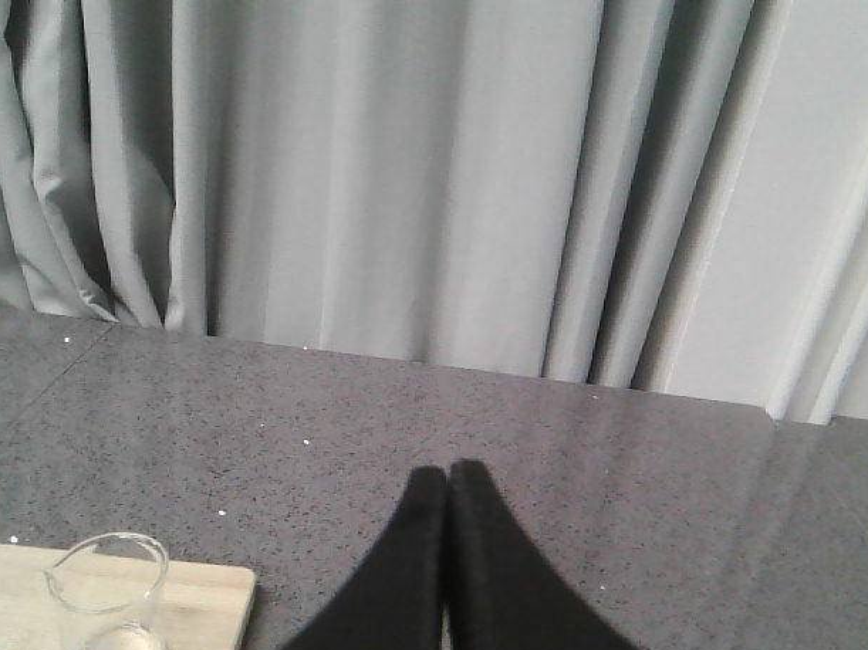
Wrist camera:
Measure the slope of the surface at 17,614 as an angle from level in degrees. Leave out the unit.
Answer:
0
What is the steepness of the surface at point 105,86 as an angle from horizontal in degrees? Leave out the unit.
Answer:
89
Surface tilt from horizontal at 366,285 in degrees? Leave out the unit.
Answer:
90
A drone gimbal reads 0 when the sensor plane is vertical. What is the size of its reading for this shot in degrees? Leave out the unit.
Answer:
24
